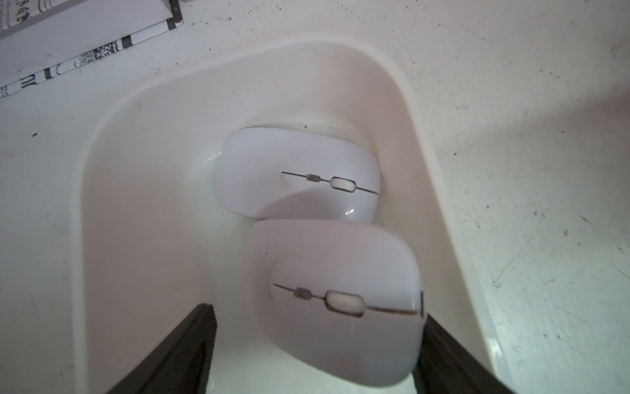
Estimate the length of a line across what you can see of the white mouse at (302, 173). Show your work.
Real size ≈ 10.8 cm
Edges: (215, 171), (380, 176)
Apparent size = √((380 − 215)² + (176 − 171)²) = 165 px
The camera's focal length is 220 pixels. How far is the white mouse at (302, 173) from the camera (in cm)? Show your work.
Distance = focal length × real size / apparent size = 220 × 10.8 / 165 = 14.4 cm
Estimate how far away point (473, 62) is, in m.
0.165
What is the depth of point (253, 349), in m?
0.145
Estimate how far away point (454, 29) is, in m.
0.170
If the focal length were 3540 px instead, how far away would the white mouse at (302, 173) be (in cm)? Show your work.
Distance = focal length × real size / apparent size = 3540 × 10.8 / 165 = 231.7 cm
